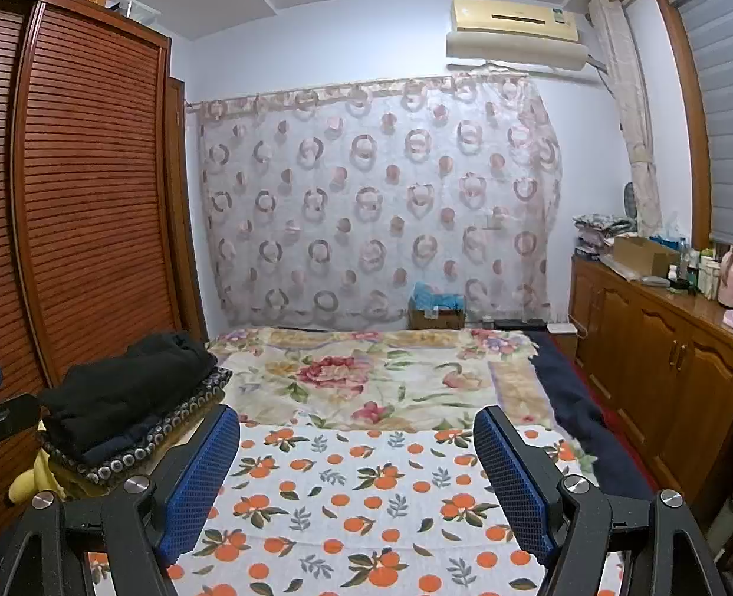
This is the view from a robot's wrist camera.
> Estimate depth: the spot at column 577, row 285.
~1.89m
> Between the spot at column 463, row 479 and the spot at column 302, row 26, what's closest to the camera?
The spot at column 463, row 479
> Looking at this photo, what's the depth of the spot at column 588, row 39?
~1.49m
> Order the spot at column 270, row 36 and the spot at column 519, row 562 by distance to the camera: which is closest?
The spot at column 519, row 562
> camera to the spot at column 242, row 111 distance pls
~1.91m
